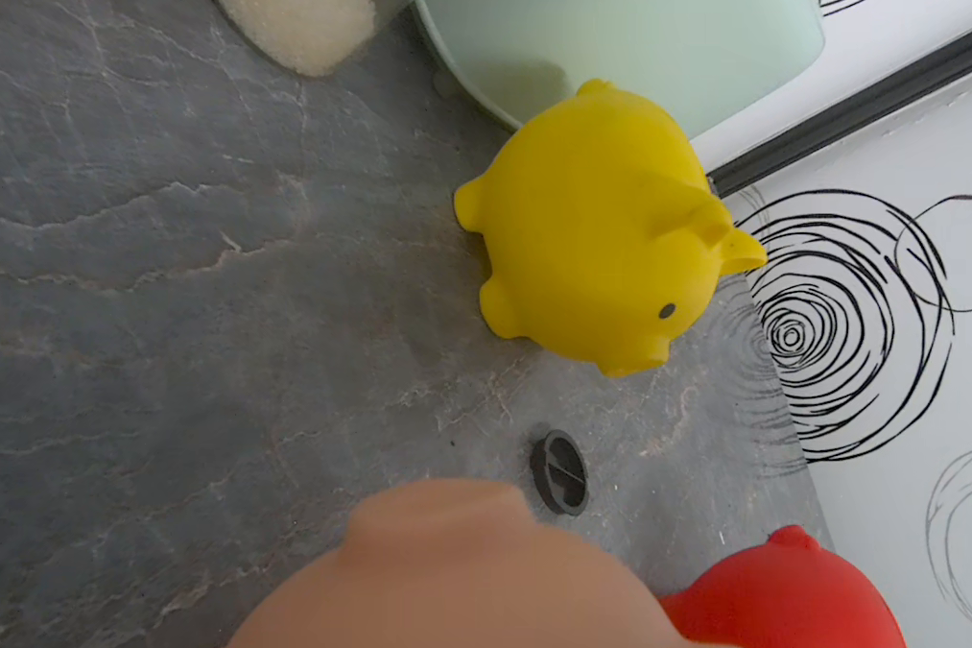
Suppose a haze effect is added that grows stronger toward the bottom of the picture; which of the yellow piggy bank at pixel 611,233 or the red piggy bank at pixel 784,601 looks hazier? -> The red piggy bank
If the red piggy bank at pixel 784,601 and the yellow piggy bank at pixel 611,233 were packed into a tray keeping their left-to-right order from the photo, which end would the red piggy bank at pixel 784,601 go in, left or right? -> Right
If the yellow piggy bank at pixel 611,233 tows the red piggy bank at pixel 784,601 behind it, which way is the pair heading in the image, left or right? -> Left
